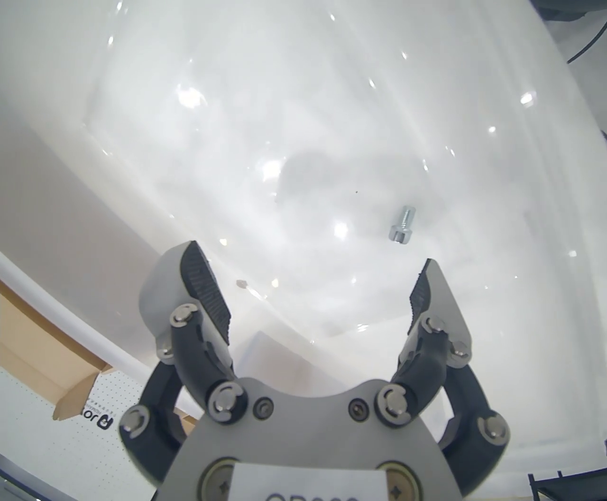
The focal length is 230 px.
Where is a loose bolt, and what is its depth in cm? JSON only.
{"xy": [401, 225], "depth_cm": 14.2}
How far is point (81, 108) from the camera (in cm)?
14.6
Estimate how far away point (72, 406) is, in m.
0.282
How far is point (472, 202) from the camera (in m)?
0.124
